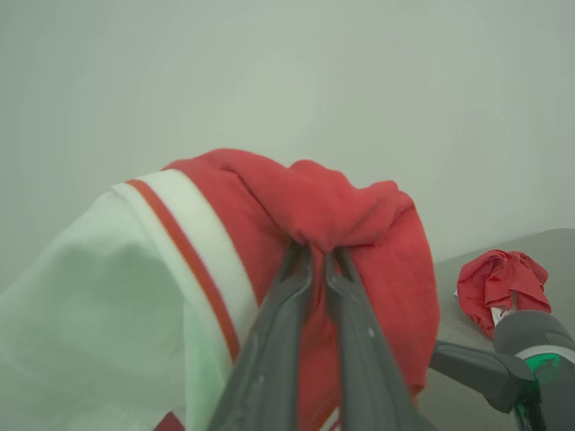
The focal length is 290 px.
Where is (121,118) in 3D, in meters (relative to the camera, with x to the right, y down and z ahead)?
(-0.272, -0.159, 0.504)

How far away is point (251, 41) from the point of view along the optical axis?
1.799 ft

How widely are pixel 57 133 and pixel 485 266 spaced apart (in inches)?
31.20

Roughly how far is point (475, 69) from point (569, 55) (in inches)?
16.27

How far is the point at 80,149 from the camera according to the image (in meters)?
0.493

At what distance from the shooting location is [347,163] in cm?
69.5

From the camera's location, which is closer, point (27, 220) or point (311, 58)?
point (27, 220)

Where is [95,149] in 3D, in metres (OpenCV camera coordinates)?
(-0.313, -0.107, 0.502)

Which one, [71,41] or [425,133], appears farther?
[425,133]

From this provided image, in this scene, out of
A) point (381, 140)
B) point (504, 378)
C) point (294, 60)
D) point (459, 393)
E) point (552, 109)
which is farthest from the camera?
point (552, 109)

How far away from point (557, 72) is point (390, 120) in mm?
674

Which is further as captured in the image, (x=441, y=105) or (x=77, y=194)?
(x=441, y=105)

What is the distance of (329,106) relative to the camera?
640 millimetres

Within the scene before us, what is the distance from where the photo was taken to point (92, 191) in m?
0.513

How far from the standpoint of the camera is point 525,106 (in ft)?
2.830

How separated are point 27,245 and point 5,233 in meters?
0.033

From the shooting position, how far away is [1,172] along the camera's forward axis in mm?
460

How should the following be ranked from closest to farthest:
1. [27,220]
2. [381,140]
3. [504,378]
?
[504,378], [27,220], [381,140]

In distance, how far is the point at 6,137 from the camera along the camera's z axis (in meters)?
0.452

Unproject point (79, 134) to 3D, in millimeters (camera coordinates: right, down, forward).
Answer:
(-330, -128, 488)

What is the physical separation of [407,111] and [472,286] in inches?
17.70

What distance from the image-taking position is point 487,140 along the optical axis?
842 millimetres

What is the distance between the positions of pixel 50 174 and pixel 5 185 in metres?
0.062
